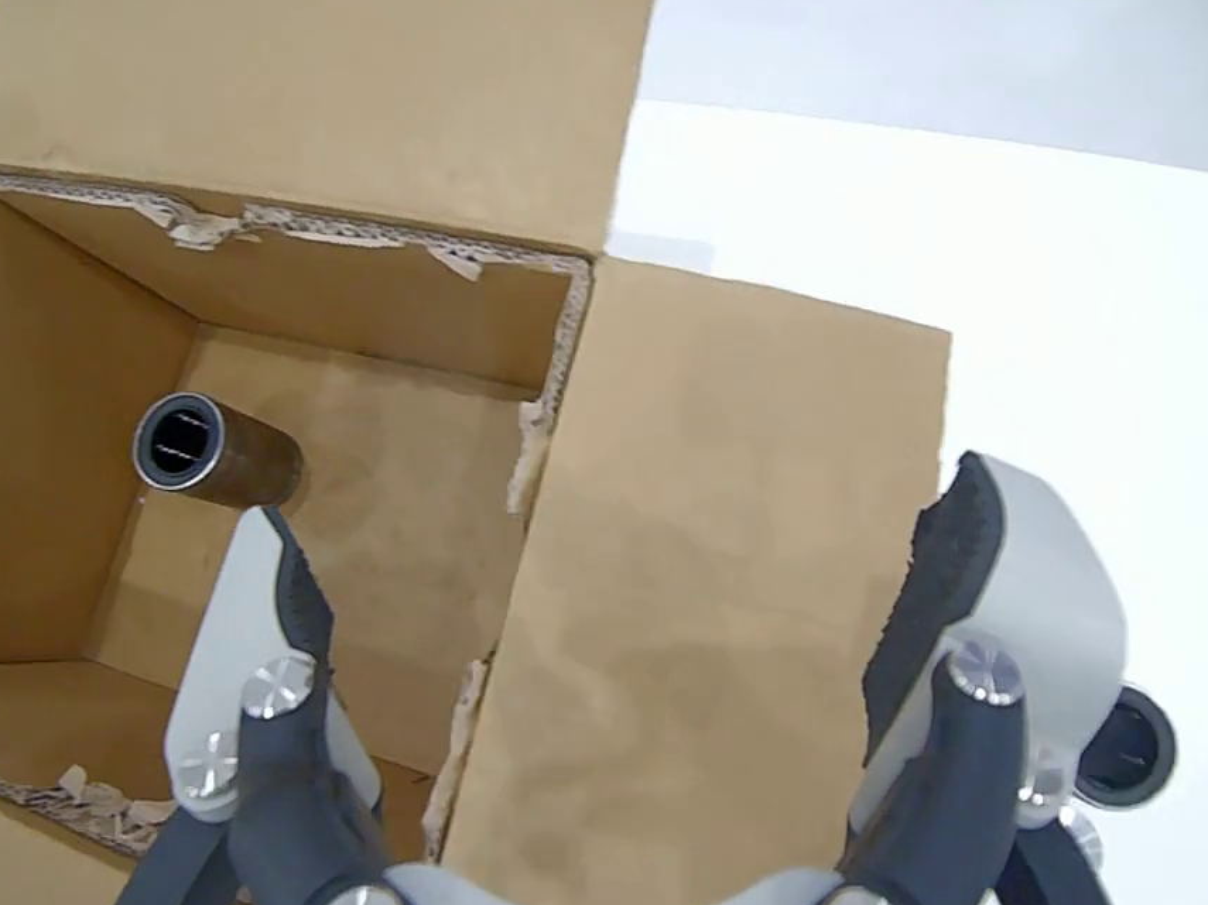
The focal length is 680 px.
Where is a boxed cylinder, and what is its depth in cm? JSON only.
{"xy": [212, 459], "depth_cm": 32.3}
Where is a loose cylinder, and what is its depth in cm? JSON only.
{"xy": [1130, 757], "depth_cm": 26.5}
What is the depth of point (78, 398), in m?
0.352
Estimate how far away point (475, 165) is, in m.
0.232
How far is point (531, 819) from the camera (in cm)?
19.6
